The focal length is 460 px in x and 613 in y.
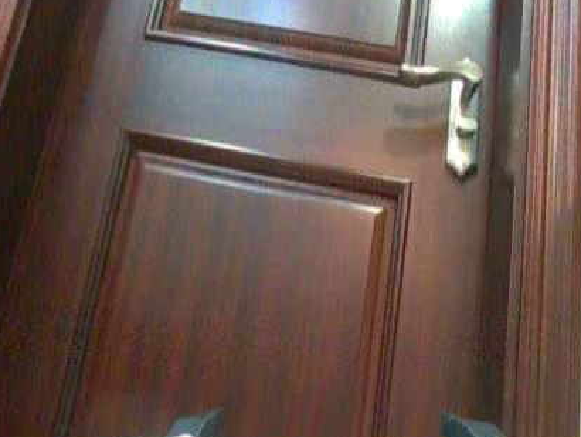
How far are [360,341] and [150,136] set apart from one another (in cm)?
38.5

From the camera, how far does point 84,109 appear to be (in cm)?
72.6

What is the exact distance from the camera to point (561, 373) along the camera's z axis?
1.530ft

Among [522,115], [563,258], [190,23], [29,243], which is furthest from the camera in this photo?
[190,23]

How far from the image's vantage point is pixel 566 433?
44.9 centimetres

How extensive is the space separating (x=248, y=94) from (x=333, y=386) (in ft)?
1.153

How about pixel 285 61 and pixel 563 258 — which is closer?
pixel 563 258

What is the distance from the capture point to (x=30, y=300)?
25.59 inches

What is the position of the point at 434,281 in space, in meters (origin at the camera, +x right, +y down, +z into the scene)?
(0.198, 0.065, 0.619)

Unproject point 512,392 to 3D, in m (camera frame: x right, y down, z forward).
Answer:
(0.244, 0.143, 0.482)

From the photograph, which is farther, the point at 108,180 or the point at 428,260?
the point at 108,180

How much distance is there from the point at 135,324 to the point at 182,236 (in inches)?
4.40

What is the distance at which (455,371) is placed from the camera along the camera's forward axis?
58.5 cm

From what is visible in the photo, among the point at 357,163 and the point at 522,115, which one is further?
the point at 357,163

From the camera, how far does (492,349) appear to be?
21.15 inches

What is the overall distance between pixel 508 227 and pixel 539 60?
0.543ft

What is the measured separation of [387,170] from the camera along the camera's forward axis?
66.7 centimetres

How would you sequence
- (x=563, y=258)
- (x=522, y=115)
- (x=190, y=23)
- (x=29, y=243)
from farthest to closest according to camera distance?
(x=190, y=23) → (x=29, y=243) → (x=522, y=115) → (x=563, y=258)

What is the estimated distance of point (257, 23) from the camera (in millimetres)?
752

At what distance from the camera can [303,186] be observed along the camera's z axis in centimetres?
67.1

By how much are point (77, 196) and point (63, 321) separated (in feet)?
0.455

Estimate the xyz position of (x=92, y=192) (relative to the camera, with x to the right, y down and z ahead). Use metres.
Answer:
(-0.288, -0.028, 0.689)

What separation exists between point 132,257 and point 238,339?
0.179 meters
